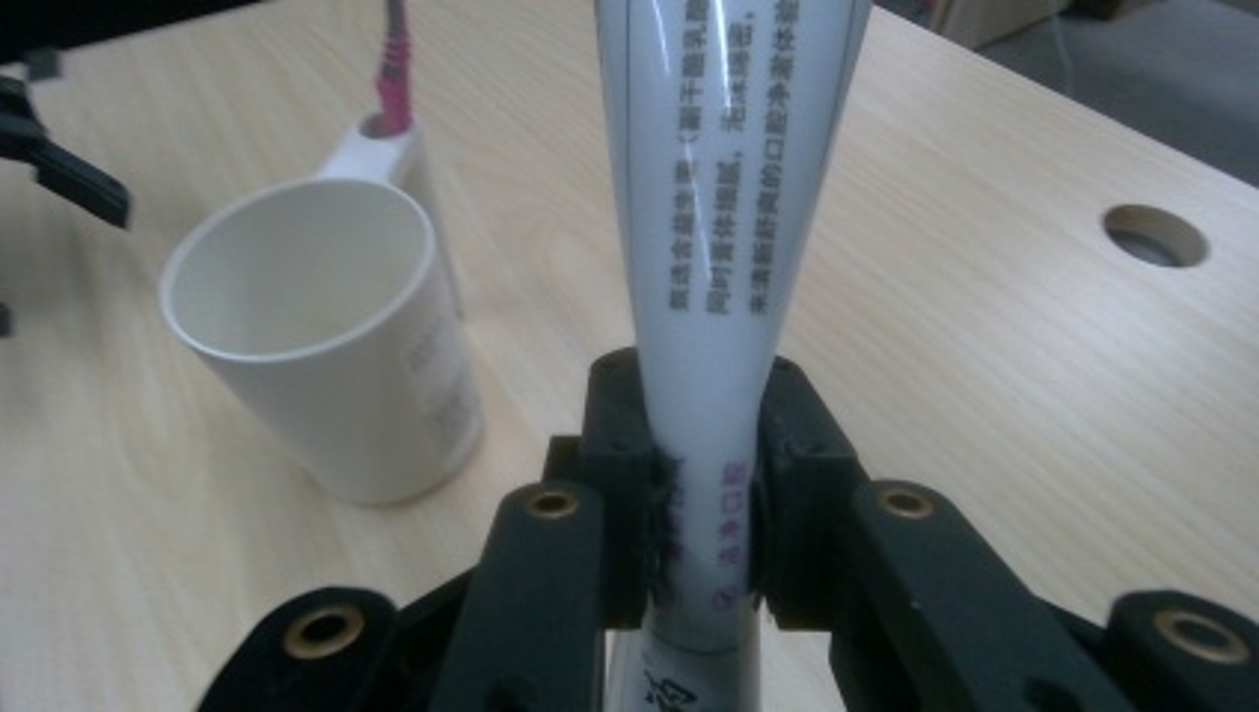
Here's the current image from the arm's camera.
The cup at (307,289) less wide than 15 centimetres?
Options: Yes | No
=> Yes
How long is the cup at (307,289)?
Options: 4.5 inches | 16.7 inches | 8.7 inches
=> 4.5 inches
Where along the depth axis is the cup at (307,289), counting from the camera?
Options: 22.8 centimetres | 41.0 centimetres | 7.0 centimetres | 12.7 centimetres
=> 22.8 centimetres
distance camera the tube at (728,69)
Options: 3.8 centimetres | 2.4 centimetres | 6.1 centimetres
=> 6.1 centimetres
